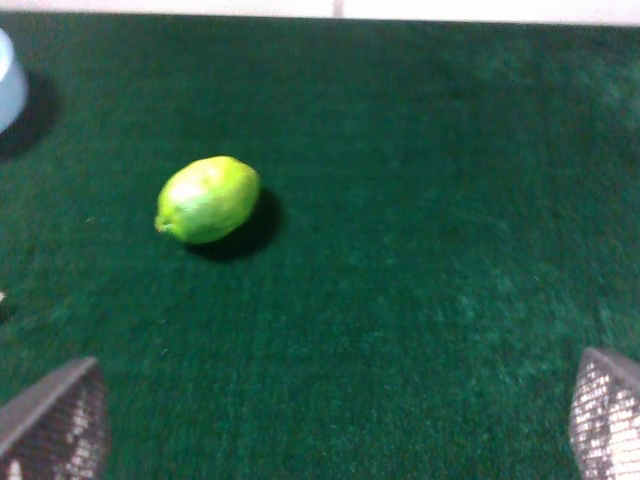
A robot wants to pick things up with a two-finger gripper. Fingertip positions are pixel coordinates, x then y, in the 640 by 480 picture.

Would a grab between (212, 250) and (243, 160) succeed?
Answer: Yes

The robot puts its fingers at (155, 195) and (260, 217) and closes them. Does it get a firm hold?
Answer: Yes

